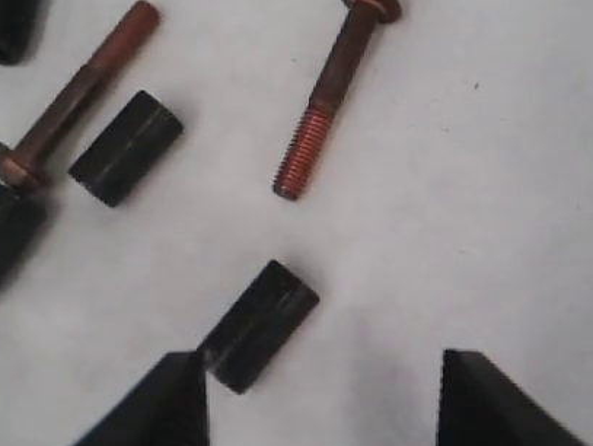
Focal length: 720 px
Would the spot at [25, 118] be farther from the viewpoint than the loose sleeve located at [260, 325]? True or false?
True

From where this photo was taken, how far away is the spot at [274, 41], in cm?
23.4 cm, roughly.

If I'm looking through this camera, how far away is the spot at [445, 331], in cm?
Its depth is about 19.7 cm.

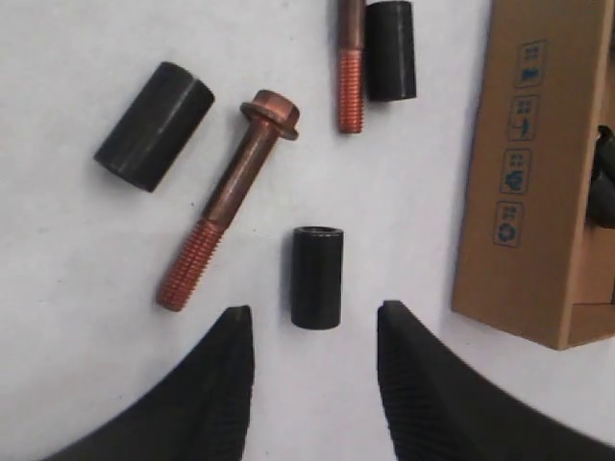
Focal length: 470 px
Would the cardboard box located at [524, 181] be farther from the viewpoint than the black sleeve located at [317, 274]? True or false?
True

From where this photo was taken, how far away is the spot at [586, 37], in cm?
17.3 cm, roughly.

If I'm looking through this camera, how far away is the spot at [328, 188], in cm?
Its depth is about 17.7 cm.

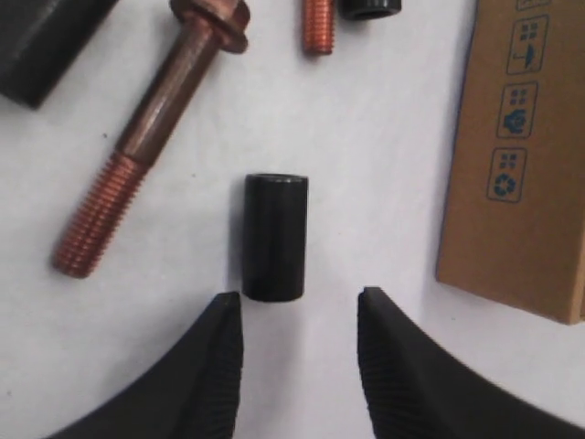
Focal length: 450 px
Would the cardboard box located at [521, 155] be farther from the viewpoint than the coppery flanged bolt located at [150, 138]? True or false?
True

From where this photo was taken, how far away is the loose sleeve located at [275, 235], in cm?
12.1 cm, roughly.

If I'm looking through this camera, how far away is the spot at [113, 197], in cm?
Its depth is about 10.2 cm.

